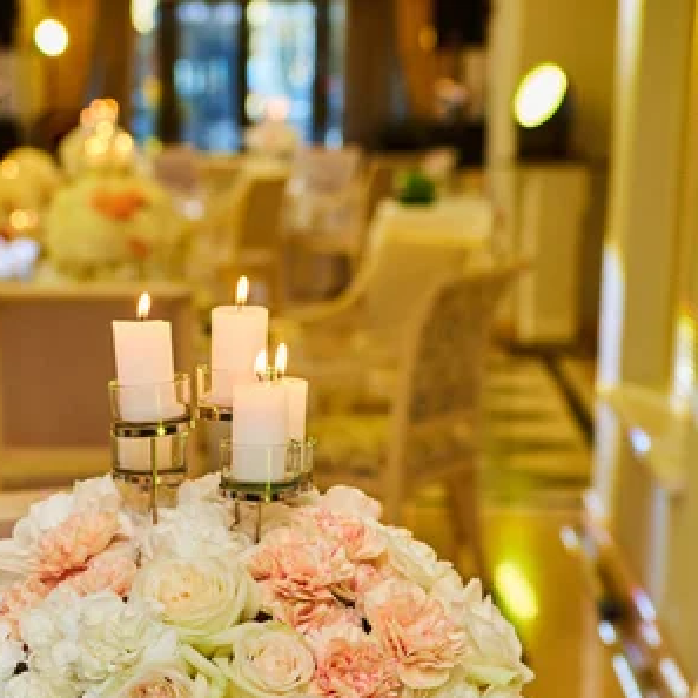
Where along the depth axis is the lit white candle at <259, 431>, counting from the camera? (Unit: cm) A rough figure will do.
Approximately 165 centimeters

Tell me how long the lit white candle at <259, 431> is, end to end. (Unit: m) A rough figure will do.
Approximately 0.07 meters

